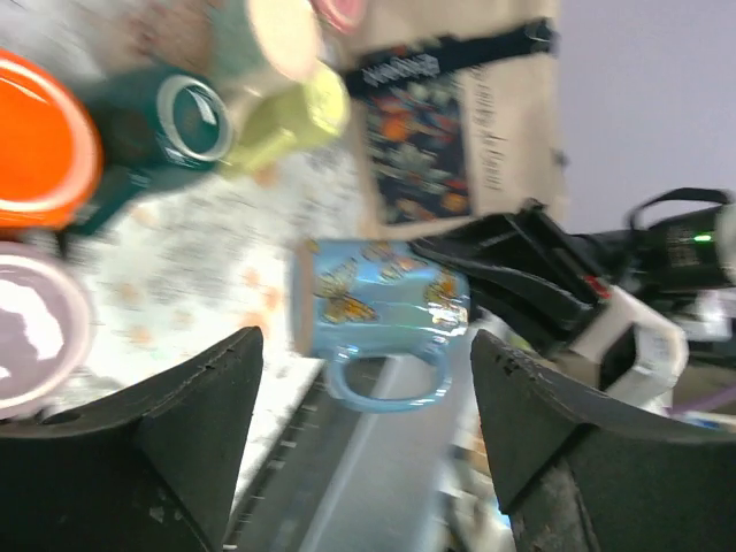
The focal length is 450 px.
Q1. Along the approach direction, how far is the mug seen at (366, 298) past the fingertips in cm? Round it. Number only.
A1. 10

